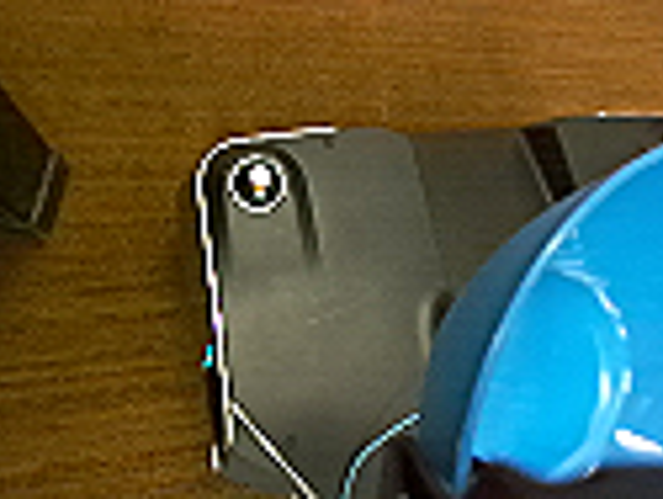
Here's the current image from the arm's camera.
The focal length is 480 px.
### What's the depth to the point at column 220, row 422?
17.5 inches.

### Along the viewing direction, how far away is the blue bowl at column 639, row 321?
7.0 inches.

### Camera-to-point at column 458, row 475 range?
4.4 inches.

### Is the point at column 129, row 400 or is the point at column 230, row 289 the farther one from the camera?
The point at column 129, row 400.

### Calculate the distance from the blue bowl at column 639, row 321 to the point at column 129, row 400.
21.3 inches.

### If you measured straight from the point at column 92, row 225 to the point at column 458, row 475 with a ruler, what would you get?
23.9 inches.

